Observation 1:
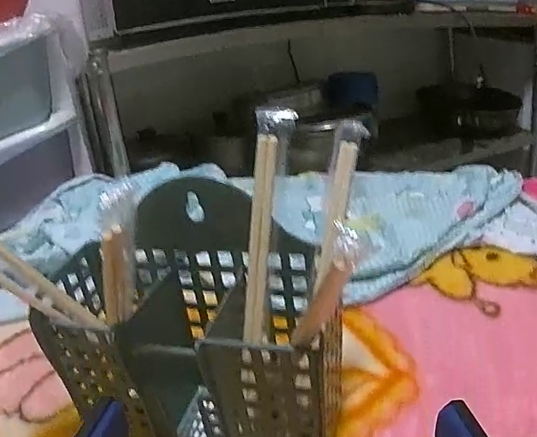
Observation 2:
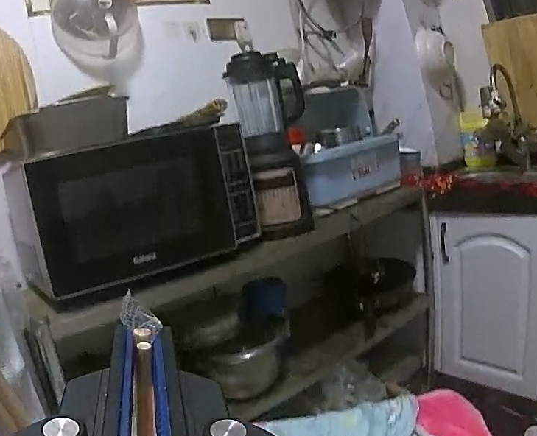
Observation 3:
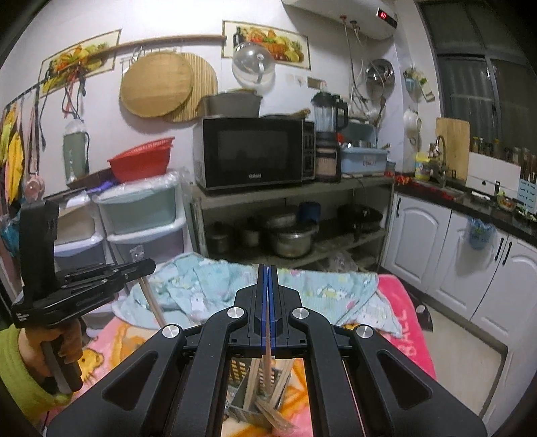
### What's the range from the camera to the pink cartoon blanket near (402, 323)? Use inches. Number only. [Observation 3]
15.2

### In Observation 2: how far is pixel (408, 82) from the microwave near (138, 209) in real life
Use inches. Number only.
49.4

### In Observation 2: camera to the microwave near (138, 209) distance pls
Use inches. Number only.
32.3

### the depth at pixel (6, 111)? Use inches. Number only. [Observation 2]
37.5

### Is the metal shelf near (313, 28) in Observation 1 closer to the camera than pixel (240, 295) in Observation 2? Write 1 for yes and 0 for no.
1

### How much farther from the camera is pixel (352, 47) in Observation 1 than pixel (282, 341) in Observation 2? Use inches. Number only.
12.4

